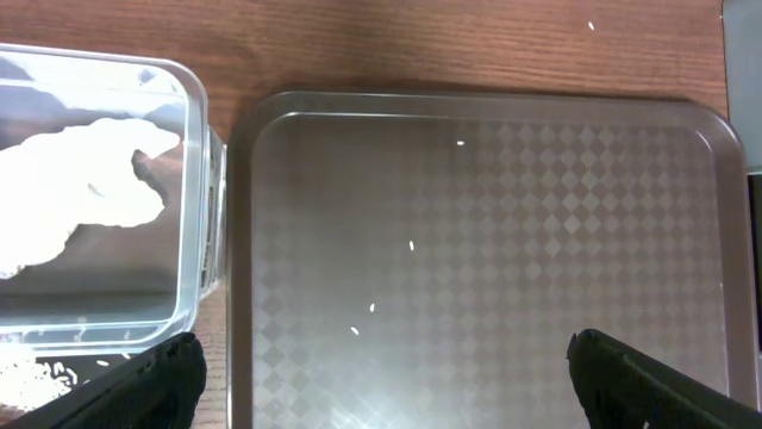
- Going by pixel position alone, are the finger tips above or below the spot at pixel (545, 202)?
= Below
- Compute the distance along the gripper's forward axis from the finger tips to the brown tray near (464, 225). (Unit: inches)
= 7.5
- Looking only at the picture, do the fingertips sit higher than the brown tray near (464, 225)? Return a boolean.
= False
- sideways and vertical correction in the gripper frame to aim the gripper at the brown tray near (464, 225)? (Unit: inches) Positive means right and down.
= 2.4, 2.5
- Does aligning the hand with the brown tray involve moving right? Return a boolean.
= True
